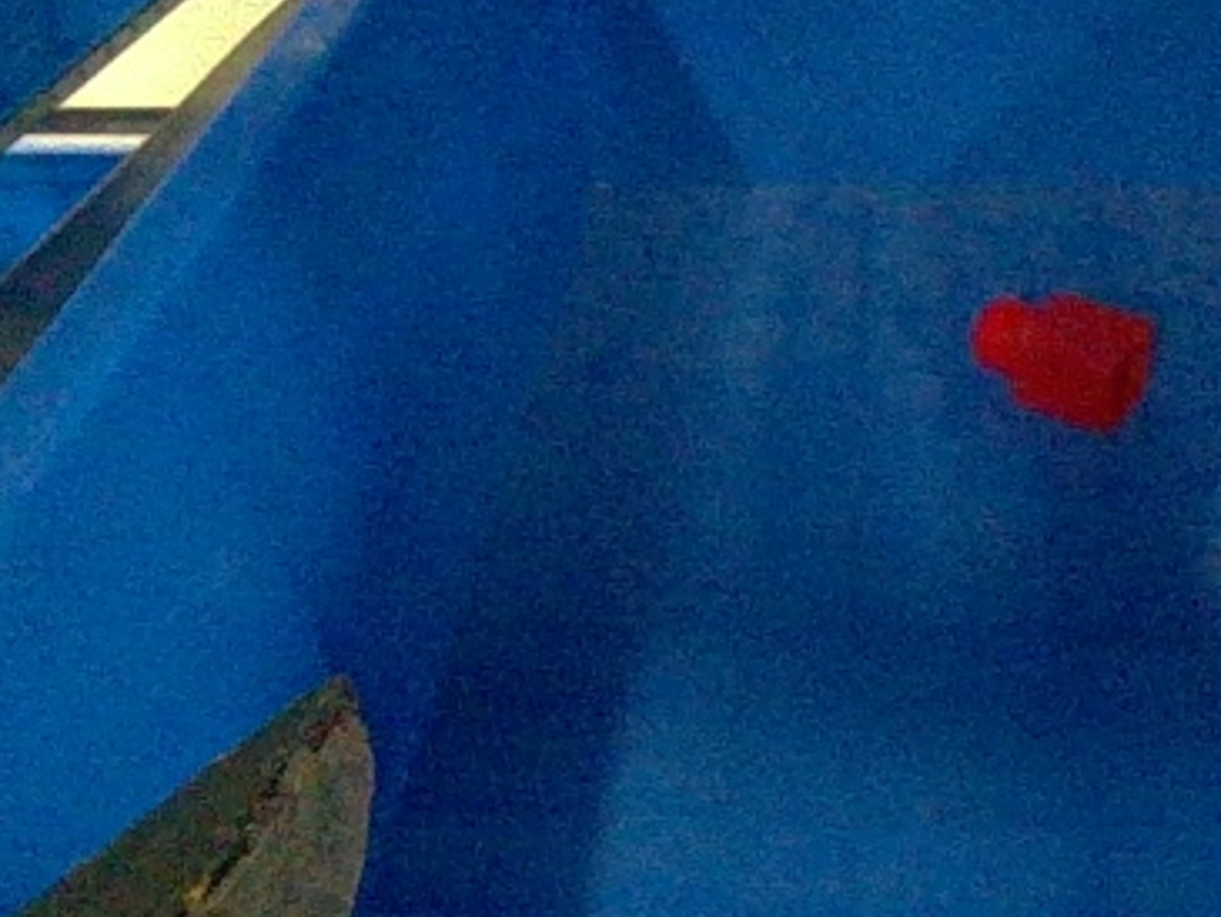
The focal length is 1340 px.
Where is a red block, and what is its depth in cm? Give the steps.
Pixel: (1065, 359)
Edge pixels: (970, 328), (1149, 384)
Span in the image = sqrt((1149 - 970)^2 + (384 - 328)^2) = 188 px
Real span: about 6.5 cm
Distance = focal length * real span / span in the image = 1340 * 6.5 / 188 = 46.3 cm
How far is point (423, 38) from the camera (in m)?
0.380
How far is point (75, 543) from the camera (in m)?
0.218
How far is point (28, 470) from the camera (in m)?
0.210
